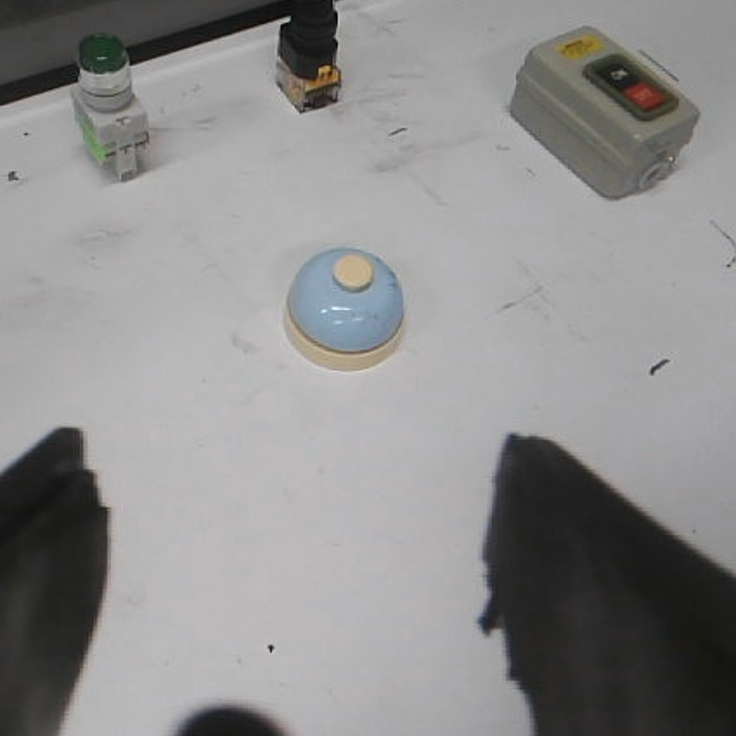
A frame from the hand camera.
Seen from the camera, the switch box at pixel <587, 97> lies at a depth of 494 mm.
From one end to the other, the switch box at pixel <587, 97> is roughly 110 mm.
